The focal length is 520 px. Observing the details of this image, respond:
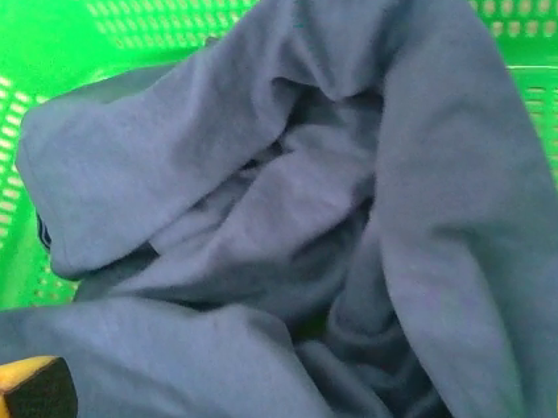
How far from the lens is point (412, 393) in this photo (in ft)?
0.58

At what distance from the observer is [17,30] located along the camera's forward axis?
28.5 cm

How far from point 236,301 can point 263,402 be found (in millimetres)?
59

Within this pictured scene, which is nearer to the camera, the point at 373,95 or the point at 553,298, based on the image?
the point at 553,298

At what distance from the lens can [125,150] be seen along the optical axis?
219mm

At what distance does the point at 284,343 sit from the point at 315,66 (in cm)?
10.3

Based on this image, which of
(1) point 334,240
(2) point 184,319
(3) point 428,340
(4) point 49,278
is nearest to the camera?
(3) point 428,340

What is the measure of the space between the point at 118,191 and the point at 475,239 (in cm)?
14.7

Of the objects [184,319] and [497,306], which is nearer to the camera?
[497,306]

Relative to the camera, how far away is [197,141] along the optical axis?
20.7 centimetres

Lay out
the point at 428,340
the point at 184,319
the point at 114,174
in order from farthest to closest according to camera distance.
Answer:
the point at 114,174, the point at 184,319, the point at 428,340

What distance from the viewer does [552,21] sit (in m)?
0.21

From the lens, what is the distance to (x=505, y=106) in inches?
6.22

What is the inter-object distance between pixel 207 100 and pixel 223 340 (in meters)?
0.09

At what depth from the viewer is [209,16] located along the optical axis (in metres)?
0.26

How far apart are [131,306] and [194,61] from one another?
99mm

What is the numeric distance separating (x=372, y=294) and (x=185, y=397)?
7.3 cm

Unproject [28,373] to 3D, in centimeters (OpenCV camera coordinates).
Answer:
(-4.0, 2.6, 8.6)

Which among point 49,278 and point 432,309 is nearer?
point 432,309

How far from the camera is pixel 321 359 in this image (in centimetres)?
17.9

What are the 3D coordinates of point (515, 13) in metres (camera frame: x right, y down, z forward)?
(0.100, -0.083, 0.210)

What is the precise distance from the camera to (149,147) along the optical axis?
8.38 inches

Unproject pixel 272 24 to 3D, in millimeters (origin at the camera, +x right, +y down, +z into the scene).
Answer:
(-2, -71, 197)
